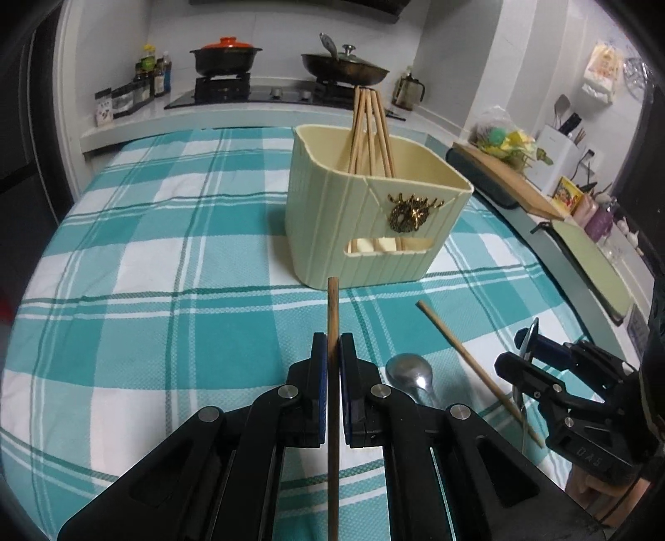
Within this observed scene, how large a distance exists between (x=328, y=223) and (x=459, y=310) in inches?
7.30

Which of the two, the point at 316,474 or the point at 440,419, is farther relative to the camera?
the point at 316,474

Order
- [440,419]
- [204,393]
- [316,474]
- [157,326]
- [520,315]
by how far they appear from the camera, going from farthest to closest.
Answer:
[520,315]
[157,326]
[204,393]
[316,474]
[440,419]

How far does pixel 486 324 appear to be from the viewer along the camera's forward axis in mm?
261

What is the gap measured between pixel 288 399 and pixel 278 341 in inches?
5.23

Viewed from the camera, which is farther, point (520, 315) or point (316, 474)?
point (520, 315)

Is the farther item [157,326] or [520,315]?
[520,315]

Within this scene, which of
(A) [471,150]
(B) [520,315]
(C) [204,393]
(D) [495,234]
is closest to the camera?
(C) [204,393]

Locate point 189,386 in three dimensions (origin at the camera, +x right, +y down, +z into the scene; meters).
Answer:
(-0.107, 0.084, 0.161)

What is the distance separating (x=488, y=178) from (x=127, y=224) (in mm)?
692

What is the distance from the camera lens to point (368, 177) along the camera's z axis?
165mm

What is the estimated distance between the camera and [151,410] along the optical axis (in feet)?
0.455

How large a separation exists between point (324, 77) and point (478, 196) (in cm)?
62.5

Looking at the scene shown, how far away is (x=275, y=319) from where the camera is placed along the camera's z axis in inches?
8.64

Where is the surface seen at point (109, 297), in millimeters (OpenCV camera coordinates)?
(-223, 22, 188)

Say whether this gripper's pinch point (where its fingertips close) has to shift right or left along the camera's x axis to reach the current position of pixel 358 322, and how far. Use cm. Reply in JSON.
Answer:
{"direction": "right", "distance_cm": 2.6}

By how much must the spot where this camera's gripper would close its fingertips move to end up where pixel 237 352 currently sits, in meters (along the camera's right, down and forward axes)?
(-0.074, 0.027, 0.060)

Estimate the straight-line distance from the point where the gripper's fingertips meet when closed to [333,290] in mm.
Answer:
29

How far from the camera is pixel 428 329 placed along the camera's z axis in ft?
0.796

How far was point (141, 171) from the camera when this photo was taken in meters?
0.350

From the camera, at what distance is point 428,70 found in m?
0.831

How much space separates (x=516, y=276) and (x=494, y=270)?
5.4cm

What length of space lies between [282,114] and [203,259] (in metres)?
0.477

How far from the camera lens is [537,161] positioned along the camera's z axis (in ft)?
2.072

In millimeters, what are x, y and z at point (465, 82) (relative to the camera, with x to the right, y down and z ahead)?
(515, -738, 669)

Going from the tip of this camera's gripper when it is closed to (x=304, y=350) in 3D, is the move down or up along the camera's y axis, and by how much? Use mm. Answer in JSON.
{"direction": "down", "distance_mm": 27}

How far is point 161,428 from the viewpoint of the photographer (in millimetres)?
132
